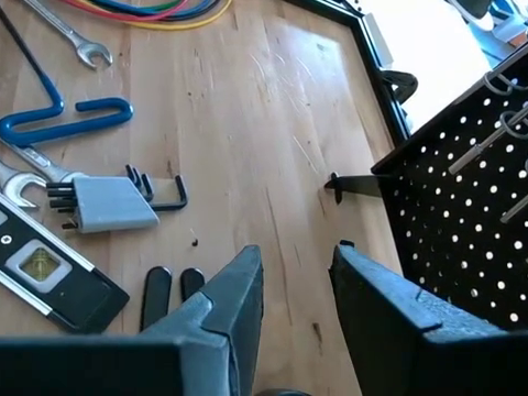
Q: How far is the tools beyond where the jaws currently end, along the gripper axis? Round it.
A: Approx. 5 in
Q: I need to center on the tools. Shift left or right?
A: Left
